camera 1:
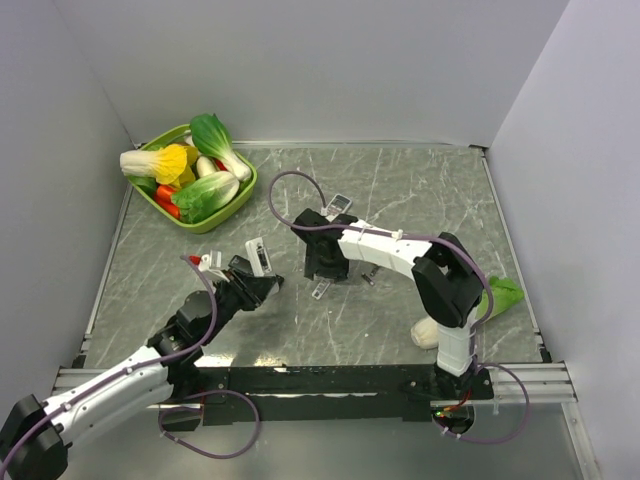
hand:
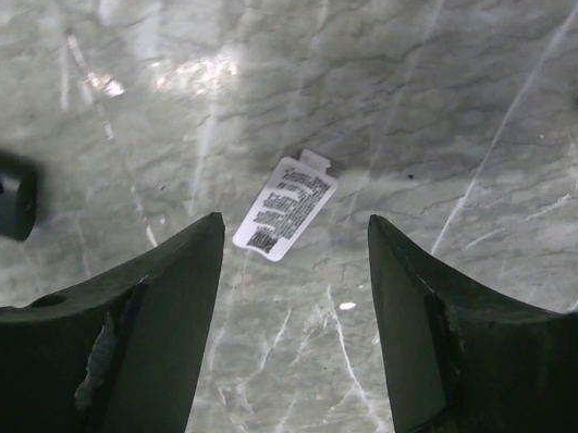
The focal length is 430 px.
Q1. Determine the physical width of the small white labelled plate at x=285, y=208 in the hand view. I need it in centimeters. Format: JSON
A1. {"estimate_cm": 2.5}

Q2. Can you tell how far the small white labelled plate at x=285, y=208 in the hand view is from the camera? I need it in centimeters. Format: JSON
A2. {"estimate_cm": 17.9}

